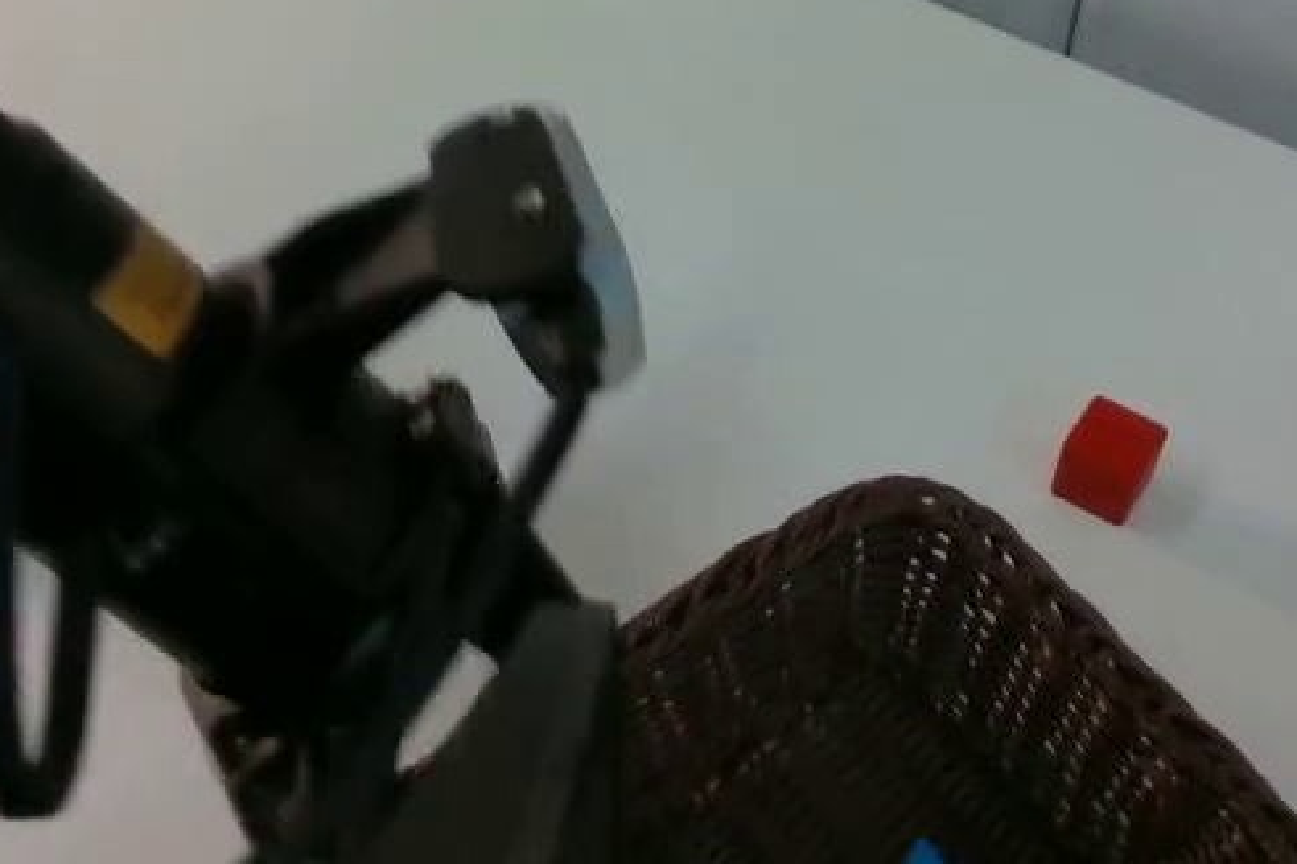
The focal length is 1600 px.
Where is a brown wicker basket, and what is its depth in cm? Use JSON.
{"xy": [880, 680], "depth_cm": 53.8}
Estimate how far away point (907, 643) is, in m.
0.534
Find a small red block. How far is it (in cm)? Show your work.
Position in the image: (1108, 455)
Endpoints: (1083, 509), (1132, 410)
Apparent span = √((1132 - 1083)² + (509 - 410)²) = 110 px
Physical span ≈ 4.1 cm
Distance from the camera = focal length × physical span / apparent span = 1600 × 4.1 / 110 = 59.6 cm
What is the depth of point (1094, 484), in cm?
57.9
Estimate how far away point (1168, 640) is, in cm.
55.6
